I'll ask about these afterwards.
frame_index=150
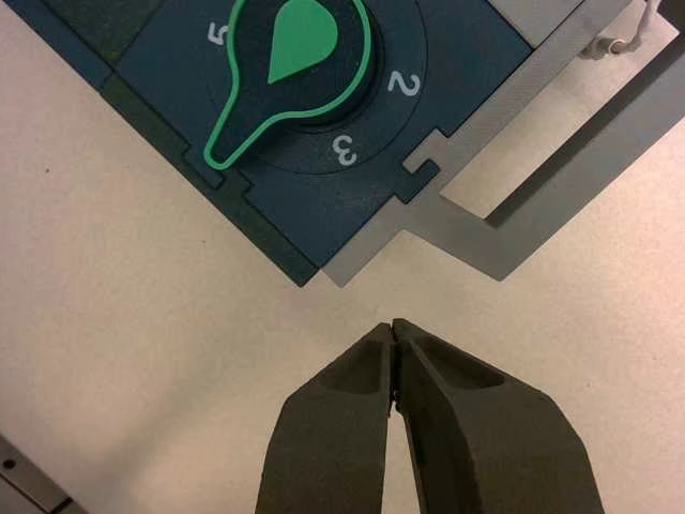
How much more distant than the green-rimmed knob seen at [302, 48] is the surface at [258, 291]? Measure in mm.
135 mm.

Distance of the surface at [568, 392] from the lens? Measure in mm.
242 mm.

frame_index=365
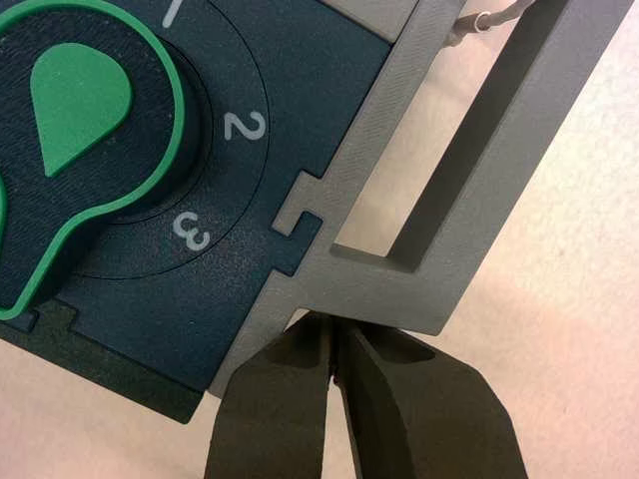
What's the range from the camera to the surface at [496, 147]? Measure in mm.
98 mm.

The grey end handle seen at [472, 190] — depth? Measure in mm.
100 mm.

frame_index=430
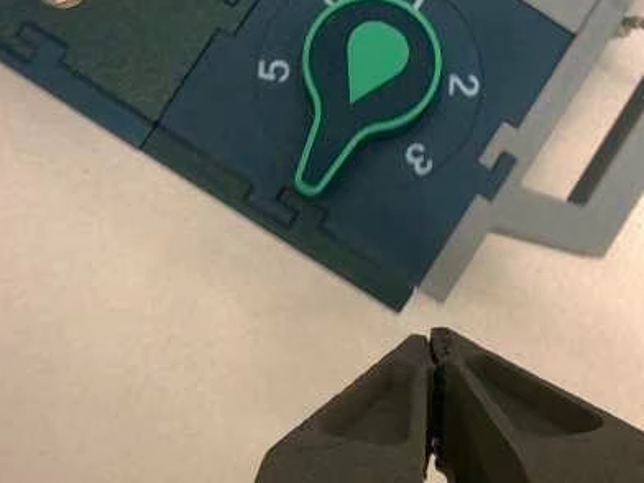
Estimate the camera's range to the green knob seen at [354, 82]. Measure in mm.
219 mm.

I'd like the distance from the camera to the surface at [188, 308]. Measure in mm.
318 mm.

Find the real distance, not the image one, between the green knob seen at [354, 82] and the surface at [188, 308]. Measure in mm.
144 mm.

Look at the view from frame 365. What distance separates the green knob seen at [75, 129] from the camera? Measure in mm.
78 mm.

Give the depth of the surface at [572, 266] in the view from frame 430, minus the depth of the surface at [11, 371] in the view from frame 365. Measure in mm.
116 mm.

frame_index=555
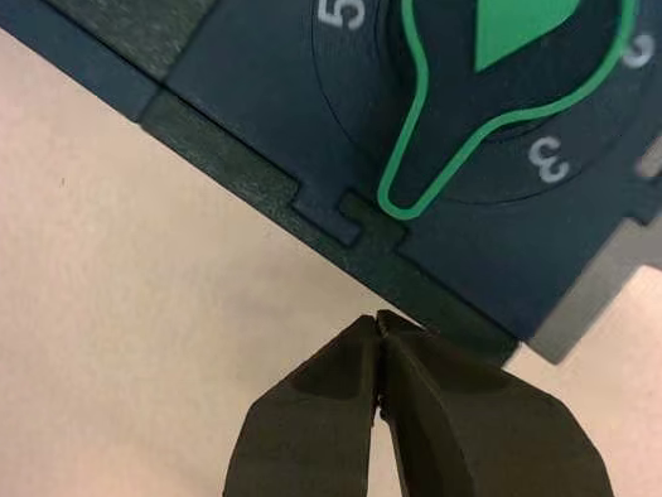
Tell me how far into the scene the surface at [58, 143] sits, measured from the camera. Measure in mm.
207 mm.

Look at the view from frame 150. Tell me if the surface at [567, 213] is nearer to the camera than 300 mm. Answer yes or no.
Yes.

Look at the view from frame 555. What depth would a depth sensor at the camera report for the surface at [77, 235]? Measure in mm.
212 mm.

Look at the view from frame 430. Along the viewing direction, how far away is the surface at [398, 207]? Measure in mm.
225 mm.

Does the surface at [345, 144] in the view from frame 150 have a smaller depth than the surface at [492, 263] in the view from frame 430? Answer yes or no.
Yes.

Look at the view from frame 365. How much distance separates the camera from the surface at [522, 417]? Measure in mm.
214 mm.

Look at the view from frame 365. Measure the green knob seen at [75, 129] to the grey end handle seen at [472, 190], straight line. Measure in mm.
85 mm.

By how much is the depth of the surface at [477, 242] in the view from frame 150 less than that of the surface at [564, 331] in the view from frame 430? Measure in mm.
159 mm.

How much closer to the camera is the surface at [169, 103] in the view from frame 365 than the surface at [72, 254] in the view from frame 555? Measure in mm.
135 mm.

